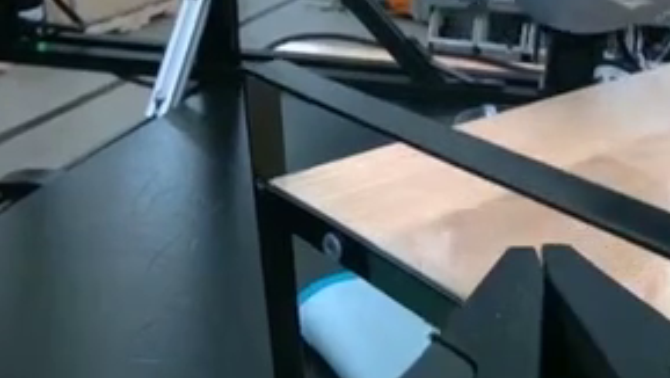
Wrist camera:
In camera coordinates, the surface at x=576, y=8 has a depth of 0.268 metres.
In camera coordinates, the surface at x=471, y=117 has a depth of 0.691 metres.
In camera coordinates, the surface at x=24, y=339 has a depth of 0.402 metres.
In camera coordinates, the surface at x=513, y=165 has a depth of 0.138 metres.
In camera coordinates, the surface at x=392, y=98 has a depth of 0.729 metres.
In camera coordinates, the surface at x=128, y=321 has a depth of 0.413 metres.
